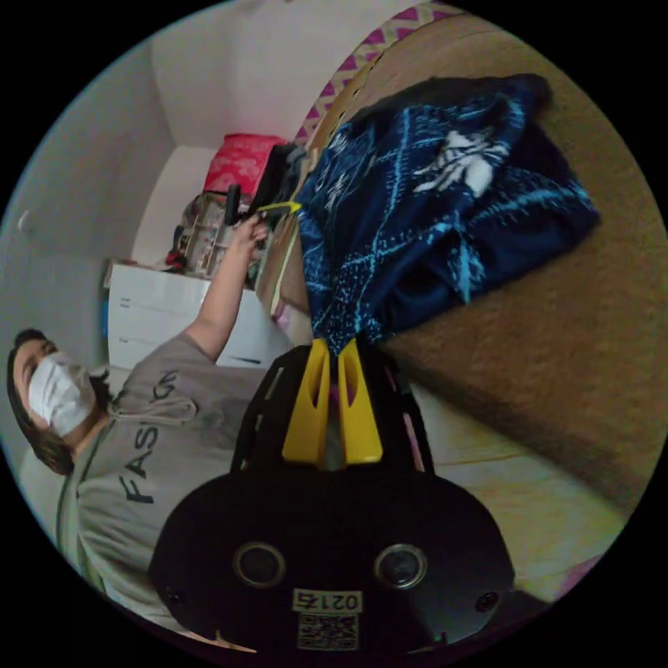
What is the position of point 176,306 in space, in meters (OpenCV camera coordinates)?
(-2.506, -0.525, 2.484)

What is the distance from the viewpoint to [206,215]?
2579 mm

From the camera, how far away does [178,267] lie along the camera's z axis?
8.063 feet

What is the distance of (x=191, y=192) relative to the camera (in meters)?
2.346

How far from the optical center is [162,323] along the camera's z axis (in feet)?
8.069

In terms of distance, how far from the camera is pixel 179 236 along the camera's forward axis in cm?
250.4

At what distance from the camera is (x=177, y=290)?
241.2cm

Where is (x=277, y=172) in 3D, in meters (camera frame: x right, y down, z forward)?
(-0.260, -0.737, 0.667)

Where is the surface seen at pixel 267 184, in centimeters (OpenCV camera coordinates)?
(-31.8, -71.8, 71.8)

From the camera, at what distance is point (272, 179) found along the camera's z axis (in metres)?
0.696

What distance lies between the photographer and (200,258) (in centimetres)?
281.7

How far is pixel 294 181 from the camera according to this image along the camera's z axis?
2.366 ft
